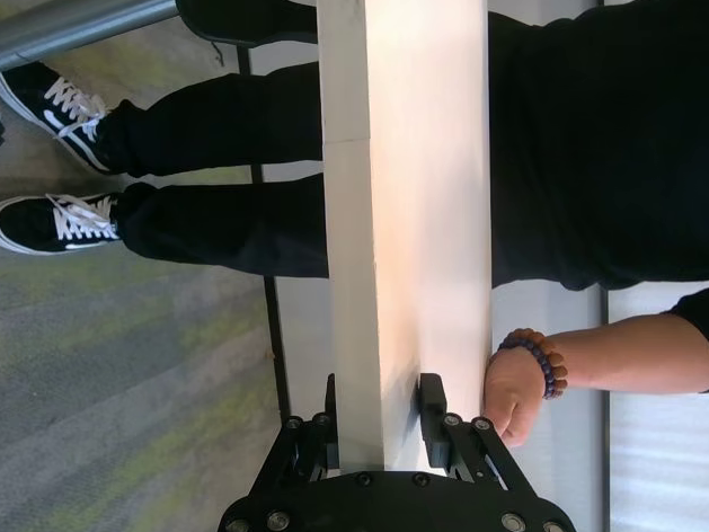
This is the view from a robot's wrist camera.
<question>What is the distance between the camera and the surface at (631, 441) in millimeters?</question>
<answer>1132 millimeters.</answer>
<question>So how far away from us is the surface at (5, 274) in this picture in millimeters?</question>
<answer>750 millimeters.</answer>
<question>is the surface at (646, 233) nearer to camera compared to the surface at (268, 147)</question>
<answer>Yes.</answer>
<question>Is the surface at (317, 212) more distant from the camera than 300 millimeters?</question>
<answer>Yes.</answer>
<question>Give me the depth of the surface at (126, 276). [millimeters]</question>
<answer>980 millimeters.</answer>
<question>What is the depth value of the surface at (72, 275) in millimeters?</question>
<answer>861 millimeters.</answer>
